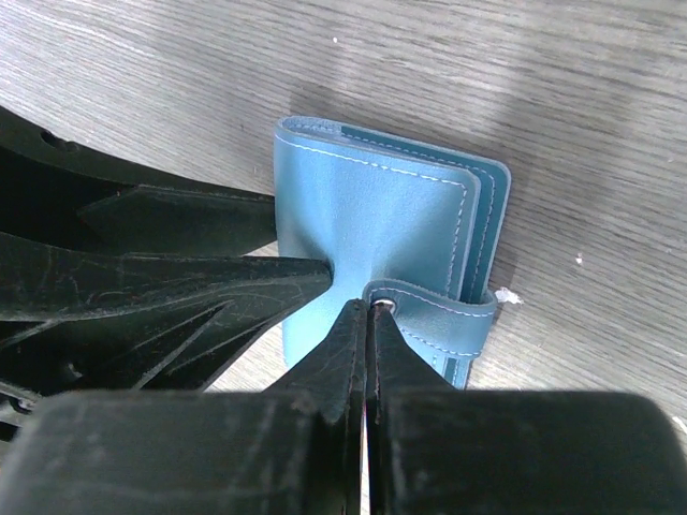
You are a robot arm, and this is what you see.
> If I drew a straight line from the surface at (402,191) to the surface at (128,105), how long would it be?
~15.1 centimeters
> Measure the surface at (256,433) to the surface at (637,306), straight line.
~12.8 centimeters
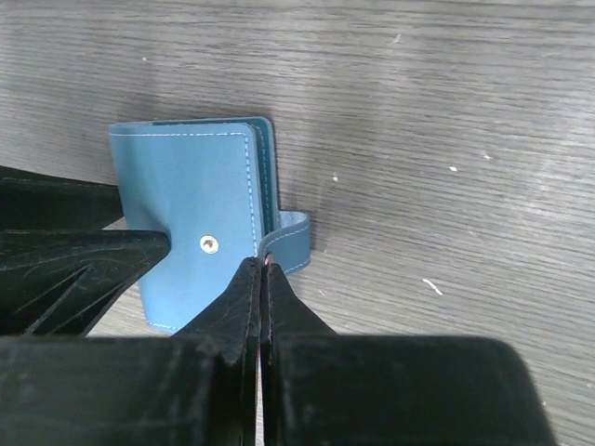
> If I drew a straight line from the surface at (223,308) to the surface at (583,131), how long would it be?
~13.1 centimeters
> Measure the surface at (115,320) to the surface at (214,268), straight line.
~10.5 centimeters
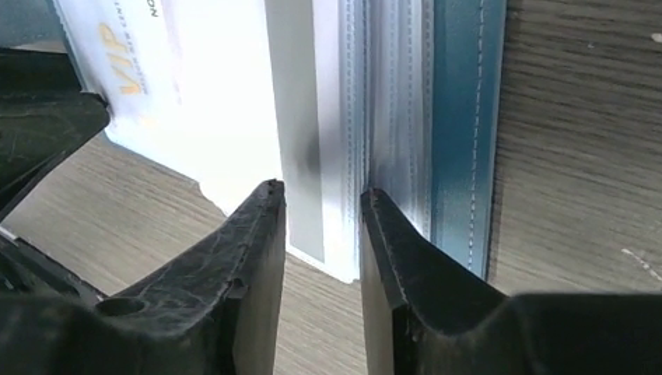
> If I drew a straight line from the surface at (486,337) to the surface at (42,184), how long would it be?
~34.0 centimeters
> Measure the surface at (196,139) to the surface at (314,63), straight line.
~6.4 centimeters
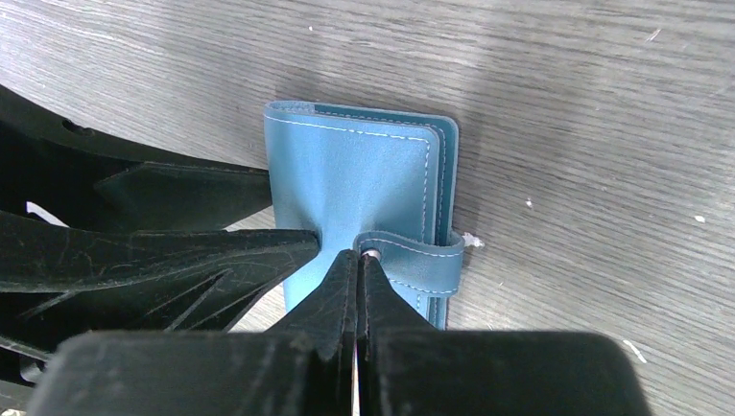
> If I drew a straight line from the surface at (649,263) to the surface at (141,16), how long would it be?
~23.3 centimeters
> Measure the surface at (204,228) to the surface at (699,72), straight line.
~17.5 centimeters
